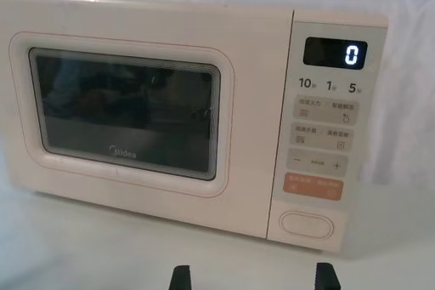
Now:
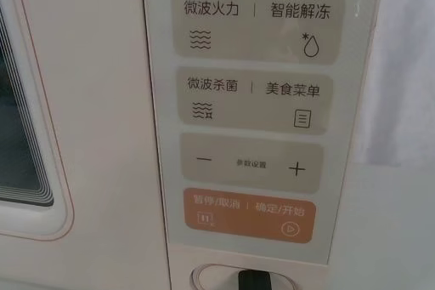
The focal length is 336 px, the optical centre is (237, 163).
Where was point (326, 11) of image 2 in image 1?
[352, 107]
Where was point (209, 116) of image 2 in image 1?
[302, 141]
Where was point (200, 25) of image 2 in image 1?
[304, 107]
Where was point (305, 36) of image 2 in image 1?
[344, 114]
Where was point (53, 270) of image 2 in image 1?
[204, 215]
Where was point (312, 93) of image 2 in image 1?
[345, 135]
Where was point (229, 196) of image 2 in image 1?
[306, 177]
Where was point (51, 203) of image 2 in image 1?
[212, 179]
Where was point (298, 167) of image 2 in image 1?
[337, 165]
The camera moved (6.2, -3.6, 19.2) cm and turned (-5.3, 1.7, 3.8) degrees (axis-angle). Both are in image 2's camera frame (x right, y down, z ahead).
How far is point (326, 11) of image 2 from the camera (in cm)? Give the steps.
In image 1: (352, 107)
Lens distortion: small
Without the rotation = (352, 107) rotated by (5.3, -1.7, -3.8) degrees = (338, 68)
Shift in y = 68 - 11 = 57 px
Pixels from centre = 68 - 163 = -95 px
Depth = (focal length * move down - pixels from centre * move ahead) / shift = (336 * (-3.6) - (-95) * 19.2) / 57 = (-1209.6 - (-1824)) / 57 = 614.4 / 57 = 10.8 cm
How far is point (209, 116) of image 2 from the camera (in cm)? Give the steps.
In image 1: (302, 141)
Lens distortion: small
Without the rotation = (302, 141) rotated by (5.3, -1.7, -3.8) degrees = (290, 106)
Shift in x = 290 - 209 = 81 px
Pixels from centre = 290 - 237 = 53 px
Depth = (focal length * move right - pixels from centre * move ahead) / shift = (336 * 6.2 - 53 * 19.2) / 81 = (2083.2 - 1017.6) / 81 = 1065.6 / 81 = 13.2 cm
